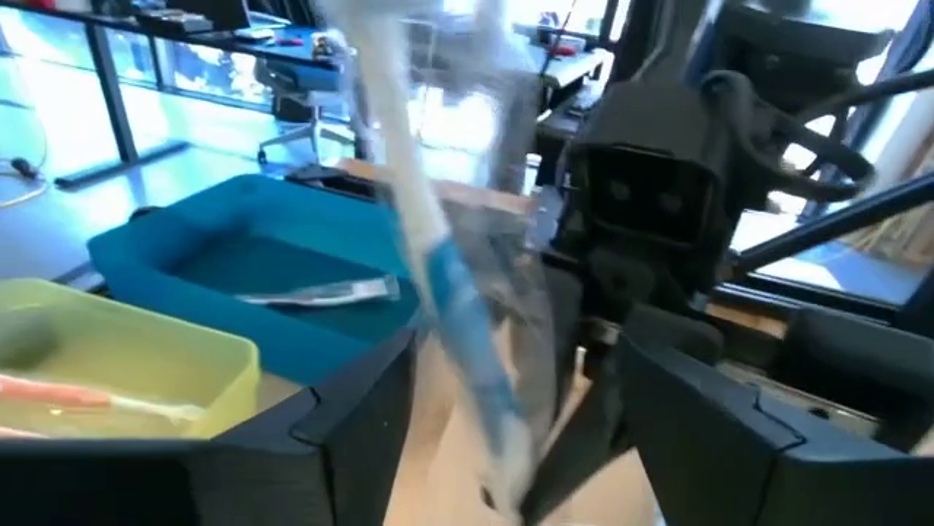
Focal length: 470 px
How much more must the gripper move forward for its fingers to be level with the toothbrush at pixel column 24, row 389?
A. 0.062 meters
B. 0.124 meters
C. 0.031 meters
B
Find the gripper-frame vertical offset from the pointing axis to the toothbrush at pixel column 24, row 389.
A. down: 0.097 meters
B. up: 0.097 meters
A
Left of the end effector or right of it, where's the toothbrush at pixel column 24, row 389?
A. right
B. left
B
